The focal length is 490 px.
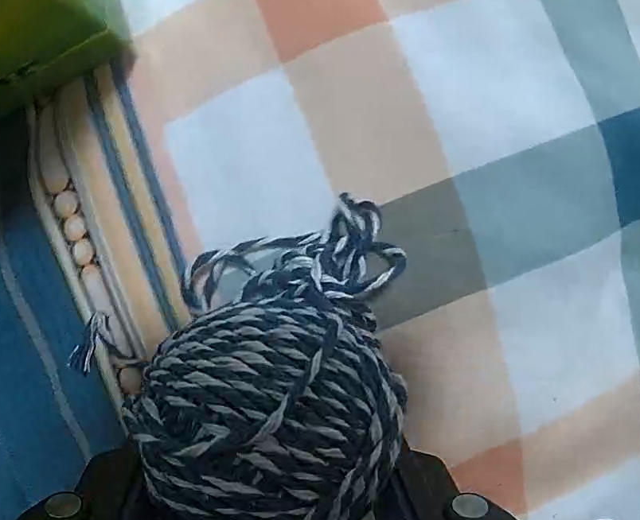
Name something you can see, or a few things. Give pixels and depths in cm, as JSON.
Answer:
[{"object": "yarn ball", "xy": [269, 421], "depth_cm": 7.9}, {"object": "checked pillow", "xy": [507, 102], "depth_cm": 12.5}]

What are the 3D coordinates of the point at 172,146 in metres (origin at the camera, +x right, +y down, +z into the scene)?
(-0.039, -0.031, 0.125)

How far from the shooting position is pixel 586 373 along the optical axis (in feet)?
0.411

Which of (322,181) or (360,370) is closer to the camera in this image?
(360,370)

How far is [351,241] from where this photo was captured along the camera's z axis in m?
0.123

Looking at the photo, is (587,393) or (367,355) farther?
(587,393)

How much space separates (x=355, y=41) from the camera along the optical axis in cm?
12.4

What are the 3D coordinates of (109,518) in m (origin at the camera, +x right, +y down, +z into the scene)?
(-0.034, 0.042, 0.067)

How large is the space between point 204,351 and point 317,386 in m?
0.022

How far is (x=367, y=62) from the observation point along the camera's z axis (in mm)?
124

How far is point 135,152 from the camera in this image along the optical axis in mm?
125

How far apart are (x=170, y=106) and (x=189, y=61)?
0.014 m

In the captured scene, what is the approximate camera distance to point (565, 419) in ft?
0.413

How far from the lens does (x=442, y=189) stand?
124 mm

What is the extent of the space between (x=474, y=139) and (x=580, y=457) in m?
0.099

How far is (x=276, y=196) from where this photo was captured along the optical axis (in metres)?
0.125
